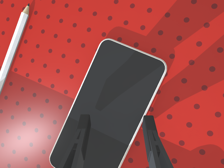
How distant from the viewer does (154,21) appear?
0.154 meters

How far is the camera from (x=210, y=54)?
0.464ft

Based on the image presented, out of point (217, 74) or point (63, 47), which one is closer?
point (217, 74)

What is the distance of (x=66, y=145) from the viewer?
16.2cm

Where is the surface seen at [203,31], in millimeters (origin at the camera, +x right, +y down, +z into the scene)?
(85, -49, 144)

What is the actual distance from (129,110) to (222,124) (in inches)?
3.26

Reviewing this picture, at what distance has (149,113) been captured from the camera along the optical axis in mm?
152

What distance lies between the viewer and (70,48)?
0.572ft

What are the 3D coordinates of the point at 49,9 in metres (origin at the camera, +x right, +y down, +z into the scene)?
(-0.074, -0.089, 0.183)

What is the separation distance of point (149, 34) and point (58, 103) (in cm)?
12.3

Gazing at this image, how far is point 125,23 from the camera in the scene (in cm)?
16.1

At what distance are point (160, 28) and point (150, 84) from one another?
0.187 ft

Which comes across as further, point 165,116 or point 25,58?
point 25,58

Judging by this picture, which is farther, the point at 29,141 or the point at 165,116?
the point at 29,141

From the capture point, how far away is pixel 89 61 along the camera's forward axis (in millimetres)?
168

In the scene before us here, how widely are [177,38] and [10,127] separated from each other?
8.50 inches

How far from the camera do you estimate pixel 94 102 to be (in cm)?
15.7
